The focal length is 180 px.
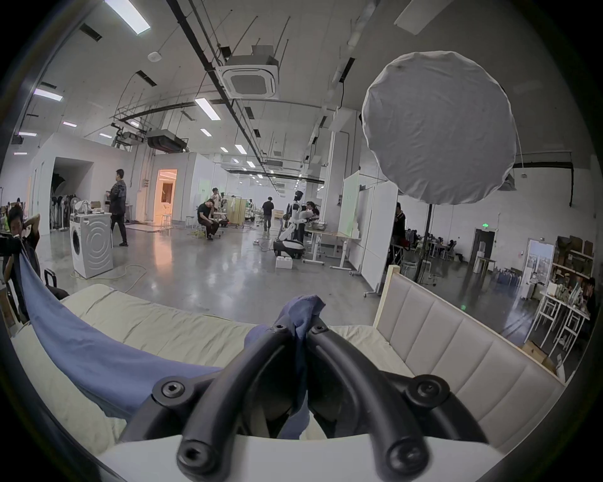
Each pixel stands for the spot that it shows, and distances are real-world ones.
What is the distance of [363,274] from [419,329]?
8.707 feet

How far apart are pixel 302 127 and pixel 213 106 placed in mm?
3872

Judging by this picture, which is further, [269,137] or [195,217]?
[269,137]

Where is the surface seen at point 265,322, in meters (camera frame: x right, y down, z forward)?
(-0.364, 0.813, 1.655)

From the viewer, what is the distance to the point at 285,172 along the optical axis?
734.6 cm

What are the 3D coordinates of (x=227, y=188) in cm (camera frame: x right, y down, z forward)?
(-307.7, -222.0, 682.0)

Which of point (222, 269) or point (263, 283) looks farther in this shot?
point (222, 269)

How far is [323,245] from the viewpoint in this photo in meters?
5.706

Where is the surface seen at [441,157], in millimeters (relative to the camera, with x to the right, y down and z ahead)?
(675, -405, 626)

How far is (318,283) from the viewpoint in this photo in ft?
9.355

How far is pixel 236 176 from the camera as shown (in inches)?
268.52

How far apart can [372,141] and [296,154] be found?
744.3 centimetres

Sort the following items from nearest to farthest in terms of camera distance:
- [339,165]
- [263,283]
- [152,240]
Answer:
[263,283] → [152,240] → [339,165]

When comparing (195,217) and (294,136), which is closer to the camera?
(195,217)

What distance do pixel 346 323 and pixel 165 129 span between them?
754.5 cm

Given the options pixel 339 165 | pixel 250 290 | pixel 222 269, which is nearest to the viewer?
pixel 250 290

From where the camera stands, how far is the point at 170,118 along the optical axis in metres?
4.449

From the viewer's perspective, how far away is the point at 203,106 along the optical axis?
296.6cm

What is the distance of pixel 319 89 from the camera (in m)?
3.979

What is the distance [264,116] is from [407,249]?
662.1 centimetres

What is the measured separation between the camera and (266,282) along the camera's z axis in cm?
264.0

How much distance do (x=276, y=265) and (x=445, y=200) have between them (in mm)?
2954

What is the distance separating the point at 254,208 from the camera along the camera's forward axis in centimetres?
704.8
